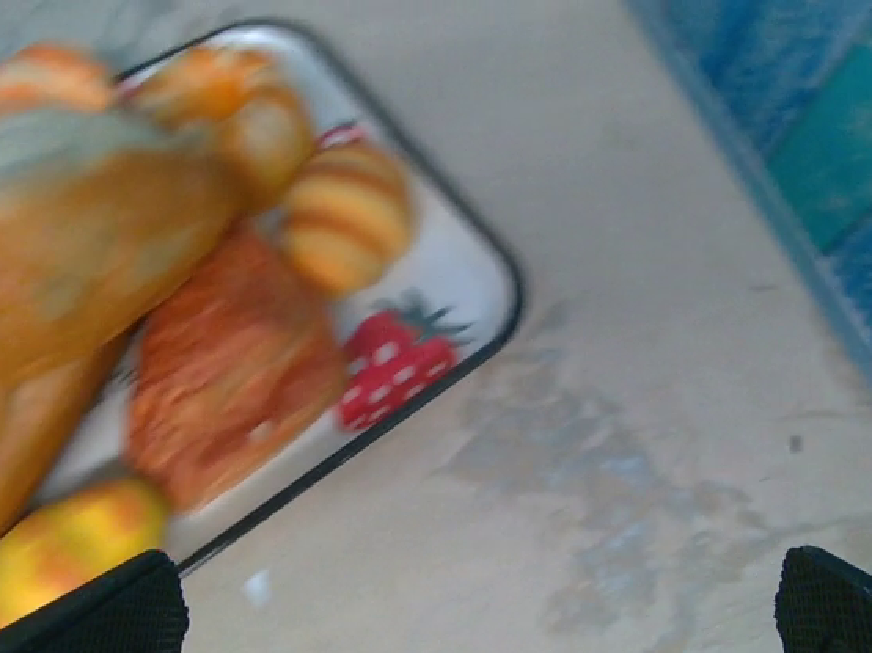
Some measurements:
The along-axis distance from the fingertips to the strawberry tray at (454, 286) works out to 25.3 centimeters.
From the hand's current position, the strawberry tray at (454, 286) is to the left.
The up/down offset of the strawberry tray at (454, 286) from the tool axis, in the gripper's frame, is 4.2 centimeters down.
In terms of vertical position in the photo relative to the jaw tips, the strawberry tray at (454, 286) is further up.
